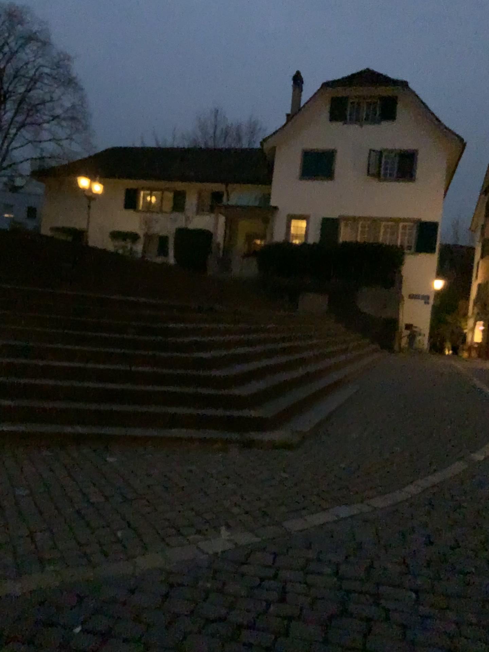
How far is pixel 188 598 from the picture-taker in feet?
8.14

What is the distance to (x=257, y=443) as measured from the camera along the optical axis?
4992 millimetres

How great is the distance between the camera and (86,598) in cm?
242

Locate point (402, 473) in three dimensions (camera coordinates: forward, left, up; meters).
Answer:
(4.61, -1.35, -1.31)

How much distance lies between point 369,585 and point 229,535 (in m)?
0.86

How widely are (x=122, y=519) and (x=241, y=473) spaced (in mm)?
1201

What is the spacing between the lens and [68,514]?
3246mm

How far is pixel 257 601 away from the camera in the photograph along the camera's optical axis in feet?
8.19

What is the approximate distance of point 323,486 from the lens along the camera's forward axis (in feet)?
13.5

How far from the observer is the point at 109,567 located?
8.86ft

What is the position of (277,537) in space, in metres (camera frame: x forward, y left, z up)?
(3.19, -0.20, -1.28)

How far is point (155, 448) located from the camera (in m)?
4.62

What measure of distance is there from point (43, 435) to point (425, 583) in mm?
3198

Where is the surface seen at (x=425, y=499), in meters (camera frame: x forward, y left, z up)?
(4.09, -1.37, -1.35)

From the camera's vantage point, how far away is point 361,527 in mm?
3432
